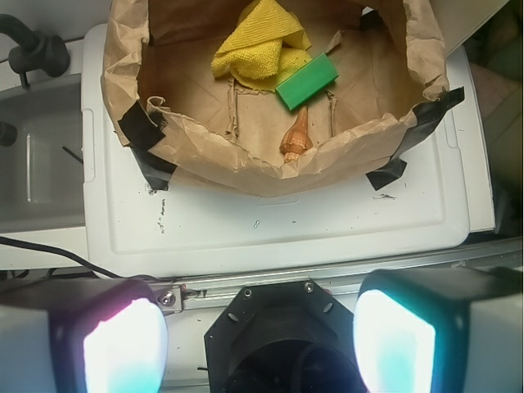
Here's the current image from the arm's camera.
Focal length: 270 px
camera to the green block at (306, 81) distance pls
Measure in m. Depth: 0.274 m.
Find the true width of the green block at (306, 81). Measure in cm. About 3.0 cm, judging by the image.
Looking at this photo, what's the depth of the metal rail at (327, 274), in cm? Estimated at 27.5 cm.
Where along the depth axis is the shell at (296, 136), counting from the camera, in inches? The shell at (296, 136) sits about 10.4 in away.
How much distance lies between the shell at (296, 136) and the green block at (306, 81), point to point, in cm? It comes to 6.1 cm.
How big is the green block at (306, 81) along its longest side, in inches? Around 2.5 in, longest side.
